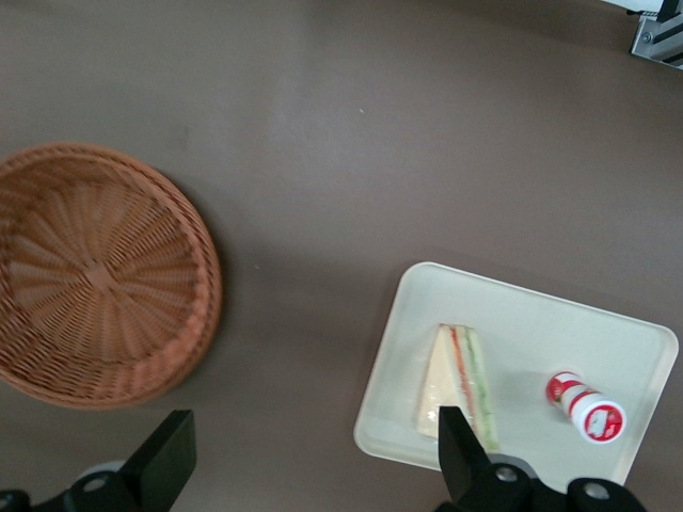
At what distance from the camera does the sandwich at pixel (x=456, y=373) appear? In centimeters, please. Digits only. 52.1
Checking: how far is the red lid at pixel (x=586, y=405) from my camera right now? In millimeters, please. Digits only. 448
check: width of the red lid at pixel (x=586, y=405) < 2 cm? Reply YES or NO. NO.
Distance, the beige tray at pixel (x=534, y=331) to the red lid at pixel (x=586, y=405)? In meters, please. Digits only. 0.107
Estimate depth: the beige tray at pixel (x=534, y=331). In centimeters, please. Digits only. 52.7
